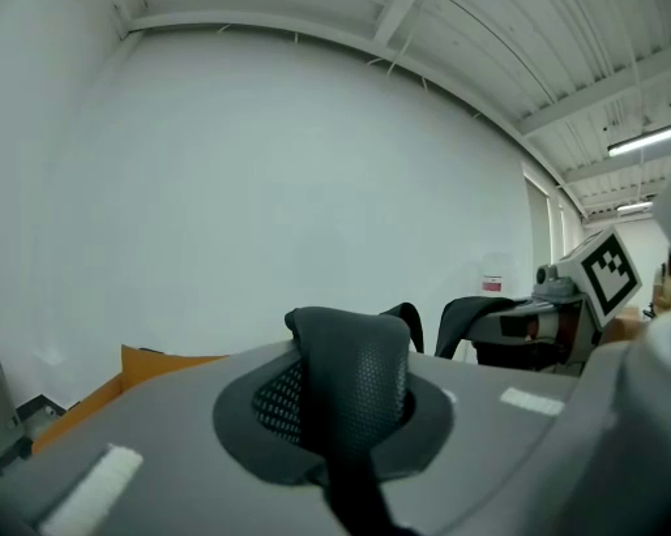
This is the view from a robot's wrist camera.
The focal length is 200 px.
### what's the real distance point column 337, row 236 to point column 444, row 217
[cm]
Around 78.7 centimeters

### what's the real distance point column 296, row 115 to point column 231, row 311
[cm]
Around 110.8 centimeters

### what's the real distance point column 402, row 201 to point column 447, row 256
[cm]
Around 48.7 centimeters

